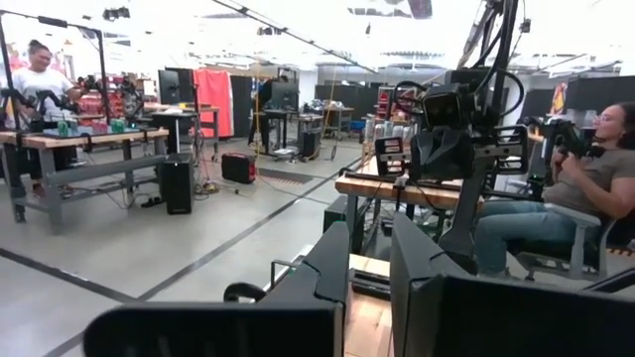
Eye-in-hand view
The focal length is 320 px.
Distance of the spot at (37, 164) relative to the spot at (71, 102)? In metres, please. 0.710 metres
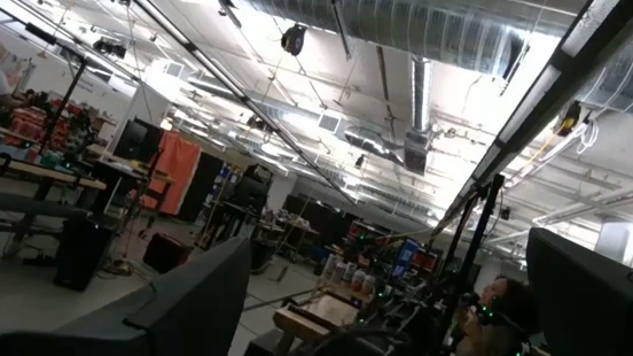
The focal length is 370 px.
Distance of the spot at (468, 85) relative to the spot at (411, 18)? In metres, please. 1.473 metres
